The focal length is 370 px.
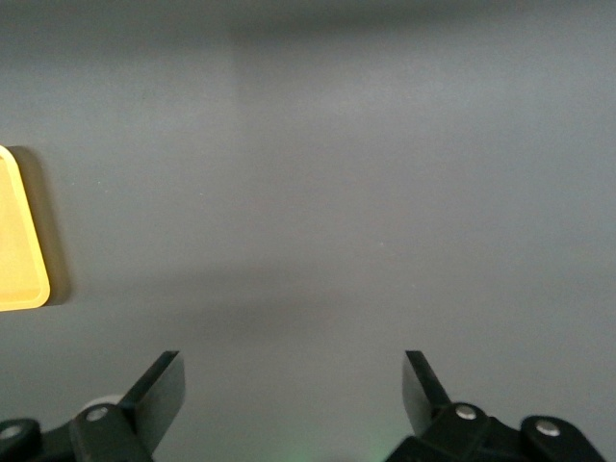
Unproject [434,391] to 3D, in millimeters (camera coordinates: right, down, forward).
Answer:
(40, 51, 118)

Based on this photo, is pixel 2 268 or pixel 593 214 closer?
pixel 593 214

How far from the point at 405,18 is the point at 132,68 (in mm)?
402

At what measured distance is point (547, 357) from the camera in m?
0.62

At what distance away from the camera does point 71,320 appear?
25.04 inches

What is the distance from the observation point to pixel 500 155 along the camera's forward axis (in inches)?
21.76

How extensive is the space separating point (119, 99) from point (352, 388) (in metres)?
0.60

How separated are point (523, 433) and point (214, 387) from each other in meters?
0.64

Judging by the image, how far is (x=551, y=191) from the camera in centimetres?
56.1

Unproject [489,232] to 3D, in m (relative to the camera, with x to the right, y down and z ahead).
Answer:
(0.279, 0.000, 0.578)

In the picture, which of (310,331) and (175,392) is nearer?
(175,392)

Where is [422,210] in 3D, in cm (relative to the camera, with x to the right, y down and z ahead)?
(17.2, -3.4, 57.4)

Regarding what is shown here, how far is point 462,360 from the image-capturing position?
62.6 centimetres

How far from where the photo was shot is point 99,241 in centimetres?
60.3

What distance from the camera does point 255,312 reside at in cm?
62.0

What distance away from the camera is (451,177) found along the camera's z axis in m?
0.56

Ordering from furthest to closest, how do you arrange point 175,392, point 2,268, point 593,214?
point 2,268 → point 593,214 → point 175,392

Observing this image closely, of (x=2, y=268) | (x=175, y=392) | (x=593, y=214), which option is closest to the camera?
(x=175, y=392)

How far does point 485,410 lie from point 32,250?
0.80 m

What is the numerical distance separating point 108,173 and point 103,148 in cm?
3.9

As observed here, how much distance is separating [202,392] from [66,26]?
61.7cm

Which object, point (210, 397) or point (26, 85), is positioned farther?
point (210, 397)

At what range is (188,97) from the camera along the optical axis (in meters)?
0.55
